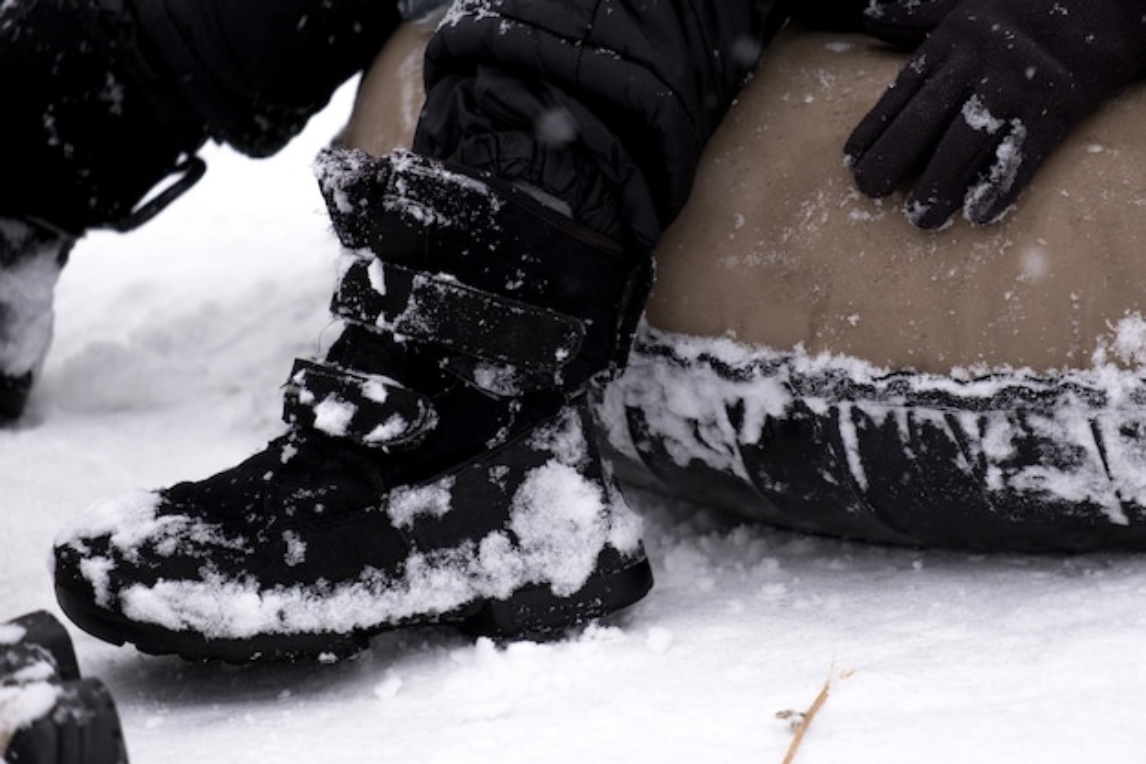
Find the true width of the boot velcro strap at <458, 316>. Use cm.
3.1

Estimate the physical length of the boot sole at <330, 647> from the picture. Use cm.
27.7

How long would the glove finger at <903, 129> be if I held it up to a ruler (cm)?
7.5

